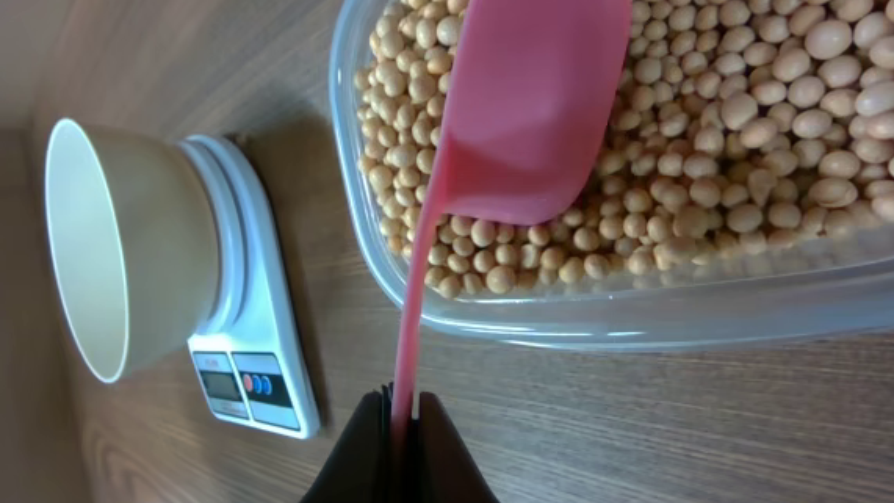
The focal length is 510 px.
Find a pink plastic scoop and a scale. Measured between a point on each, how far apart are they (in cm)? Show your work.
Pink plastic scoop: pixel (544, 36), depth ≈ 10.8 cm
Scale: pixel (245, 343), depth ≈ 35.0 cm
Gap across the image ≈ 18.3 cm
Depth gap = 35.0 − 10.8 = 24.2 cm
Straight-line distance = √(gap across the image² + depth gap²) = √(18.3² + 24.2²) = 30.3 cm
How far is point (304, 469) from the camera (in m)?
0.358
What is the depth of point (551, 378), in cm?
20.6
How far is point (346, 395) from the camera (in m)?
0.310
